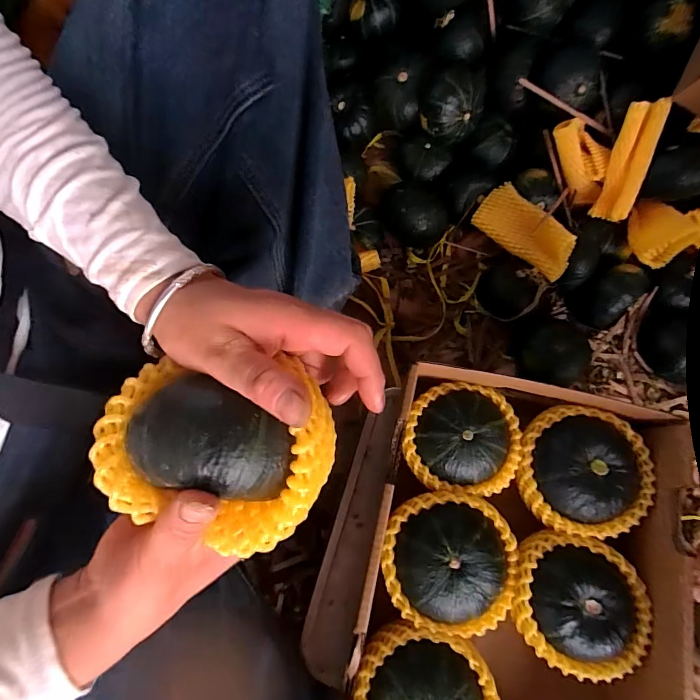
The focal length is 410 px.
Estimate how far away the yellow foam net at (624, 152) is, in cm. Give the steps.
Opposite edges: (658, 99), (612, 221)
True size ≈ 16.5 cm
Apparent size = √((658 - 612)² + (221 - 99)²) = 130 px
Distance = focal length × true size / apparent size = 410 × 16.5 / 130 = 52.0 cm
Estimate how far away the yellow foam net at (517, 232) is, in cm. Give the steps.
Opposite edges: (483, 199), (568, 264)
True size ≈ 14.2 cm
Apparent size = √((568 - 483)² + (264 - 199)²) = 107 px
Distance = focal length × true size / apparent size = 410 × 14.2 / 107 = 54.4 cm
